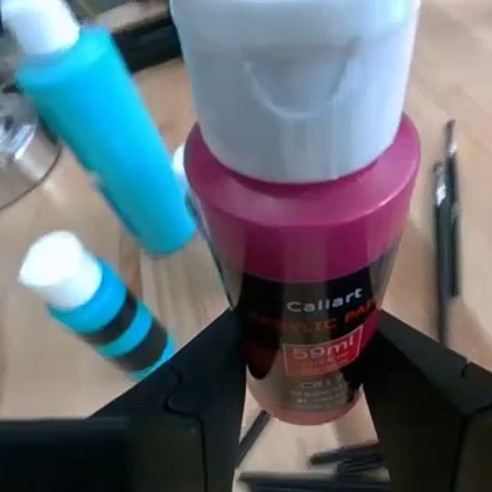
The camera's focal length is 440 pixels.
> is the white cap at (60, 271) thinner than 6 centimetres across
(Y/N)
Y
> Where along the depth axis is the white cap at (60, 271), counting from the camera (centimeters)?
17.9 centimetres
